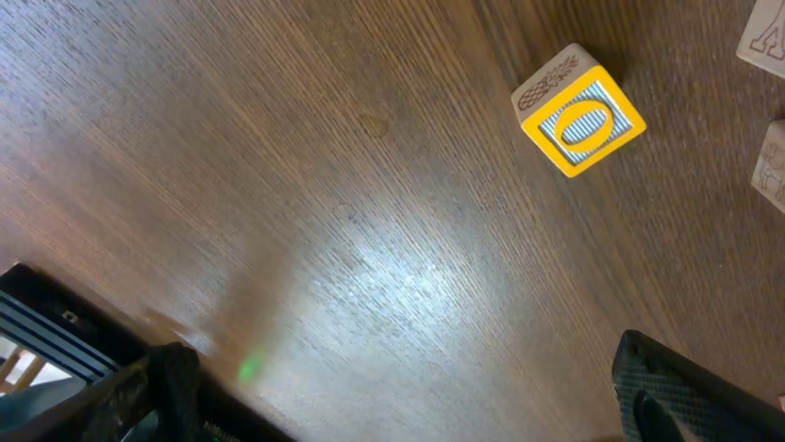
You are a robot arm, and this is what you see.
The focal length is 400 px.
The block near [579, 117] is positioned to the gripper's right.
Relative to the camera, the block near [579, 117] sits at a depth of 5 inches.
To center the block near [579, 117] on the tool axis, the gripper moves 2 inches to the right and 2 inches up.
